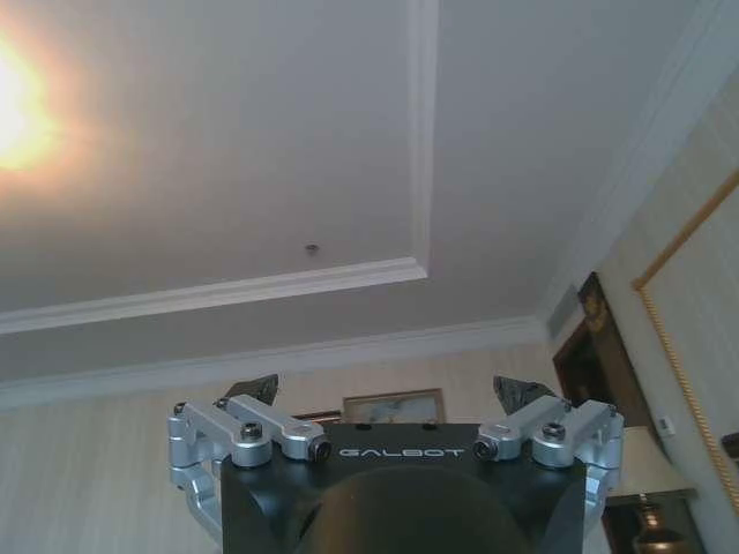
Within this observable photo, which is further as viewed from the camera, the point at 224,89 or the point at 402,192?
the point at 402,192

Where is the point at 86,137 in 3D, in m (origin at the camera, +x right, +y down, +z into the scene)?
(-1.240, -0.634, 1.998)

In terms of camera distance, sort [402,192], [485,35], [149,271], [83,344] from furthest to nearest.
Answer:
[83,344], [149,271], [402,192], [485,35]

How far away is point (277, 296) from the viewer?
3.175 m

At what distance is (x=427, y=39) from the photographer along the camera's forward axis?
1.691 metres

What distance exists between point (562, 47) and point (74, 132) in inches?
81.15

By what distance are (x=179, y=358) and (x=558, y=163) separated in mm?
3366

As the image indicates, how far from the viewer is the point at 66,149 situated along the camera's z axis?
2.045 metres

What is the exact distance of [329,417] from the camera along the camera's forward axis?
3574 mm

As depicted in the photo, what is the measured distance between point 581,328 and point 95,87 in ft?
10.086

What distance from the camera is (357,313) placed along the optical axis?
11.573 feet

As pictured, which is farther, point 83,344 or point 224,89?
point 83,344

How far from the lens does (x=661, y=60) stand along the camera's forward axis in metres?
1.797

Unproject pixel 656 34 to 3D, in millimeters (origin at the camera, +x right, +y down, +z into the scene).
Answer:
(1108, -932, 1697)

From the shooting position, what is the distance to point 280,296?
10.419 ft

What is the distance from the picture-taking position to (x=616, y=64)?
5.880ft

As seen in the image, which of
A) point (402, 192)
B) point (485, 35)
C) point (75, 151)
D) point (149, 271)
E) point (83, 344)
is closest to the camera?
point (485, 35)

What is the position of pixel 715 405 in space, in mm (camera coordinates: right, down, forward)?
(1459, 524, 1859)

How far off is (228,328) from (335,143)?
6.425ft

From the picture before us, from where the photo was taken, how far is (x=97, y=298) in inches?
125.83

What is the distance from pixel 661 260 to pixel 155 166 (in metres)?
2.446

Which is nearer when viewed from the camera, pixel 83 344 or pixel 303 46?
pixel 303 46

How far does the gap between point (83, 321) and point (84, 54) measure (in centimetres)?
213.8
